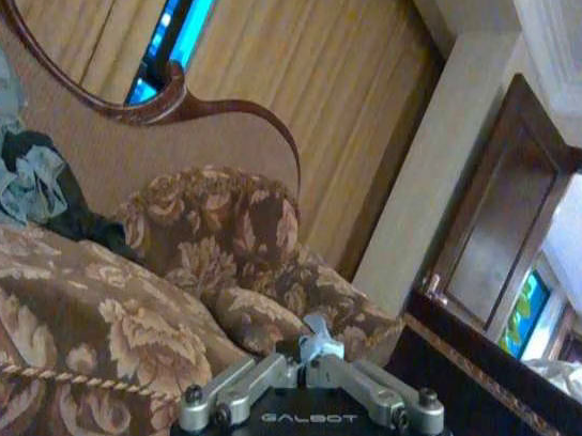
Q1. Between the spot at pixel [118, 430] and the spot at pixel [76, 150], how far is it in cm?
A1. It's about 90.3 cm.

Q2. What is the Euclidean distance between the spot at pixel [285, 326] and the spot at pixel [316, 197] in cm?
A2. I'd say 186.1 cm.

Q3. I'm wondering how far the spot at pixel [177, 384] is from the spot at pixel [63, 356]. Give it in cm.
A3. About 22.0 cm apart.

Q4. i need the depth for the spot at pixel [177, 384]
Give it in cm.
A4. Depth: 71.4 cm.

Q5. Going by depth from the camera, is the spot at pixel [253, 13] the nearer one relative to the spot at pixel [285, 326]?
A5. no

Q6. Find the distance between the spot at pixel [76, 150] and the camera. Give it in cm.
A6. Looks like 123.8 cm.

